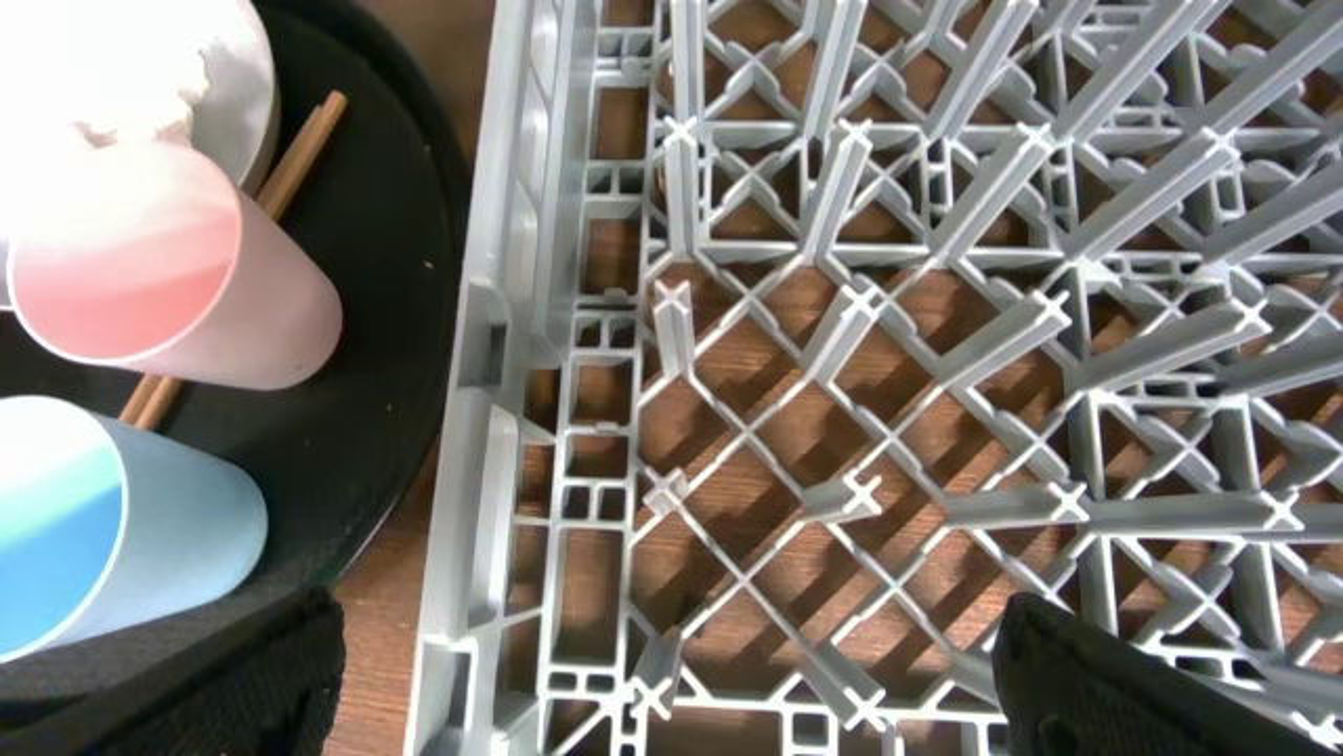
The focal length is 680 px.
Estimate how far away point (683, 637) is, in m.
0.24
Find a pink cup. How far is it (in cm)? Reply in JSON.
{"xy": [164, 284], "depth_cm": 26.4}
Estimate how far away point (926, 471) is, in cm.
27.3
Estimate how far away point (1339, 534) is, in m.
0.21
